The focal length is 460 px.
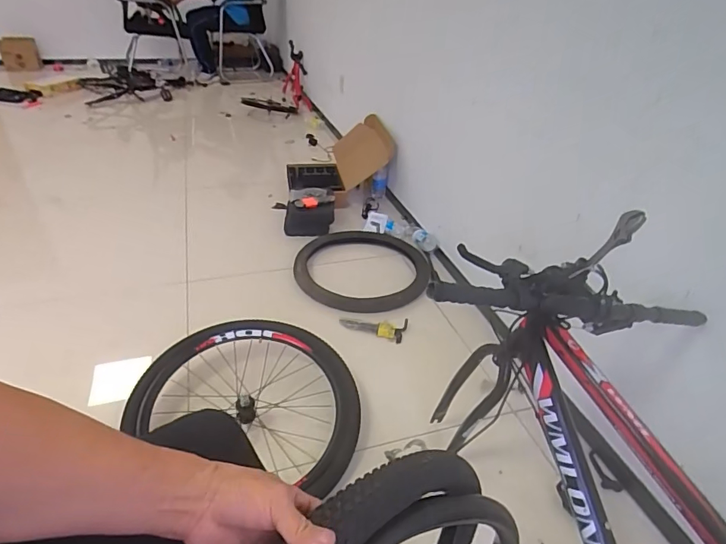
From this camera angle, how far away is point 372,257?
5.712 ft

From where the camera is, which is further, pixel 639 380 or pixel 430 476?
pixel 639 380

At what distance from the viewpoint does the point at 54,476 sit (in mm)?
325

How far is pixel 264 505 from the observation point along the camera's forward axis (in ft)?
1.292

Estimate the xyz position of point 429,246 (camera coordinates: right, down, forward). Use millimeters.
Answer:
(253, -96, 1746)

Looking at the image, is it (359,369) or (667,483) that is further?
(359,369)

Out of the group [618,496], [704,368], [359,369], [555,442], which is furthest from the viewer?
[359,369]

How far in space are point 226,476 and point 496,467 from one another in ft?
2.633

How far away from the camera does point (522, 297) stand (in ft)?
2.140

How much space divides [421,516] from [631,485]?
76.5 centimetres

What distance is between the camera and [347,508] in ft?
1.370

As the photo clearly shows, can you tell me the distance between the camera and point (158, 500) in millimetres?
375

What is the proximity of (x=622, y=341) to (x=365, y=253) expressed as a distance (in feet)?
3.273

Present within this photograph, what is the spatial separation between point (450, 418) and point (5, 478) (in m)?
1.009

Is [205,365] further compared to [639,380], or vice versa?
[205,365]

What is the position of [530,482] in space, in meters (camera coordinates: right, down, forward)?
(0.376, 0.472, 1.034)

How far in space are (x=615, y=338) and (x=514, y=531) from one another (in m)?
0.504

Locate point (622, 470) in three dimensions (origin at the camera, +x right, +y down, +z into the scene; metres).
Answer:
(0.572, 0.436, 1.014)

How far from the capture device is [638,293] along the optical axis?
0.888 meters

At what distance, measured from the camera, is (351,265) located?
5.596ft

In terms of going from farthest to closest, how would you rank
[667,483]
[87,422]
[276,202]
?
[276,202]
[667,483]
[87,422]

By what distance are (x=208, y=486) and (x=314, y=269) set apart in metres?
1.337

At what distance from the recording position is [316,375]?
1172 mm
